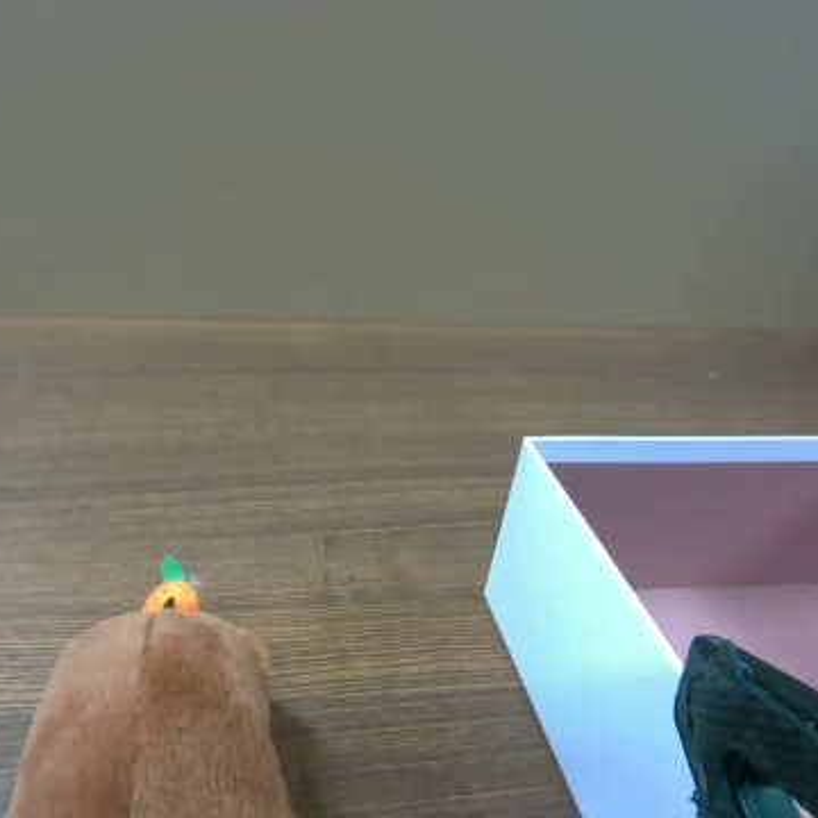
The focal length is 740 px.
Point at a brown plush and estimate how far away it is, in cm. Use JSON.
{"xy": [148, 746], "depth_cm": 18.1}
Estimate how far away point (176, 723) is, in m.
0.187
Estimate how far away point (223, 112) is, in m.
0.545
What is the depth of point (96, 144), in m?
0.544
